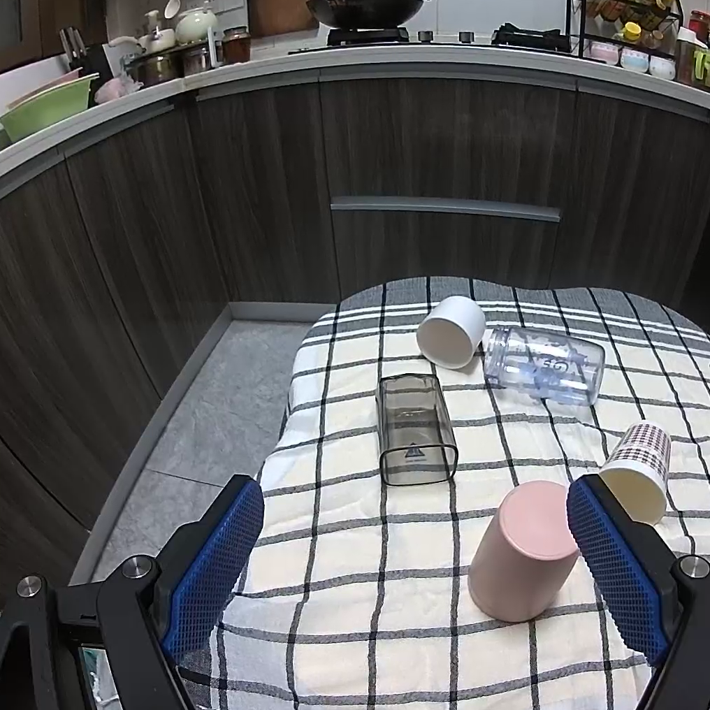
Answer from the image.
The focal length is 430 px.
[request] How broad is the white cup at column 452, row 332?
[reply] 6.7 centimetres
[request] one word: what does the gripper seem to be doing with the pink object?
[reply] Grasping
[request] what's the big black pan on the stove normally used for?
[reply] It's used for cooking food, such as stir-frying.
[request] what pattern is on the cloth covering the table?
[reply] dark grid lines on white
